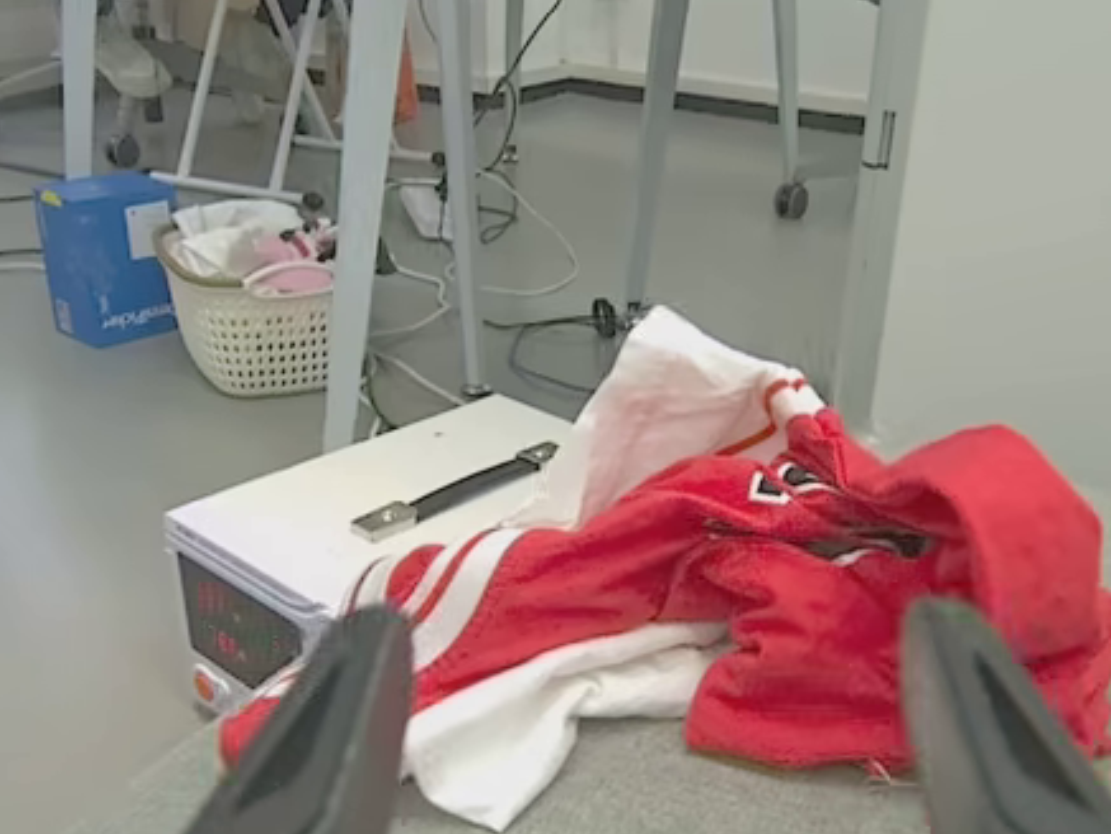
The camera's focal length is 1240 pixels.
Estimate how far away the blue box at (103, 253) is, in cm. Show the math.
True size ~ 21.0 cm
Endpoints: (102, 176), (105, 344)
Size in pixels = sqrt((105 - 102)**2 + (344 - 176)**2) = 168 px
Distance from the camera = focal length * true size / size in pixels = 1240 * 21.0 / 168 = 155.0 cm
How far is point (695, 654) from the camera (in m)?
0.370
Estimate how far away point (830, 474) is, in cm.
34.9
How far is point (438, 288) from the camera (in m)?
1.844
